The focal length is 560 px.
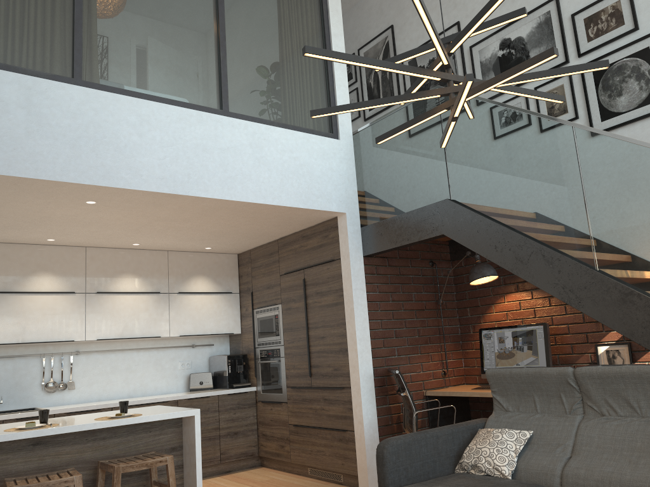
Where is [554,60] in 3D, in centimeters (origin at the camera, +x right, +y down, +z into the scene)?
(204, -163, 500)

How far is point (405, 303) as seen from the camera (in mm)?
5337

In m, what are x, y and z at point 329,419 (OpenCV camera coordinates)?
(0.04, 1.61, 5.15)

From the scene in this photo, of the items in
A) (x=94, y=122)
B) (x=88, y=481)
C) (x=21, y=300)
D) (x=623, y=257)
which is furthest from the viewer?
(x=21, y=300)

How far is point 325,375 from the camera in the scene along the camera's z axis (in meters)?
5.22

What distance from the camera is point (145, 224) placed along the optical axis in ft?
16.3

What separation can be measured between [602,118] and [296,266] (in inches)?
121

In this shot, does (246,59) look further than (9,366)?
No

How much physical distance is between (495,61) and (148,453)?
15.2ft

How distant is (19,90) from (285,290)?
3.09 m

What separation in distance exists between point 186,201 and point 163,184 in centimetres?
29

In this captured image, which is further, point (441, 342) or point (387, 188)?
point (441, 342)

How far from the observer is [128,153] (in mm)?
4000

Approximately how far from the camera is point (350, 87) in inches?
290

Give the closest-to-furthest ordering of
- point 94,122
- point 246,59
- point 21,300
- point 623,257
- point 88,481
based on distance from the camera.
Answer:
point 623,257
point 88,481
point 94,122
point 246,59
point 21,300

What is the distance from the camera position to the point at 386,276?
5253mm

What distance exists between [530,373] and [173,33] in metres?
3.64

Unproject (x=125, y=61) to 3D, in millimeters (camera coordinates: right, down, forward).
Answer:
(-1480, -1353, 4172)

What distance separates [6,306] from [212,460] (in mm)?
2505

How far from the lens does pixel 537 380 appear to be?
3.50 meters

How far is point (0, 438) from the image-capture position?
3.22 m

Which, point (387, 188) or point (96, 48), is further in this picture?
point (387, 188)

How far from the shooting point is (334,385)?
5.11 metres
